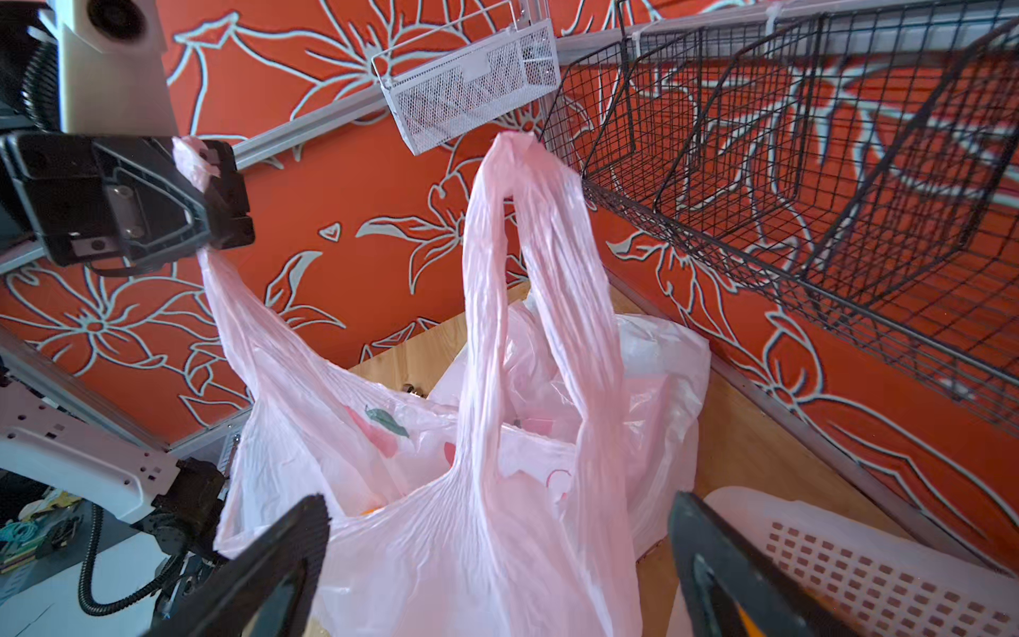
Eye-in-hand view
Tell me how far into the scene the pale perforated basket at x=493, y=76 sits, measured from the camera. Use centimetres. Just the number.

51.4

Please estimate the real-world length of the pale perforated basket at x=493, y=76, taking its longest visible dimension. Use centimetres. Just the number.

25.3

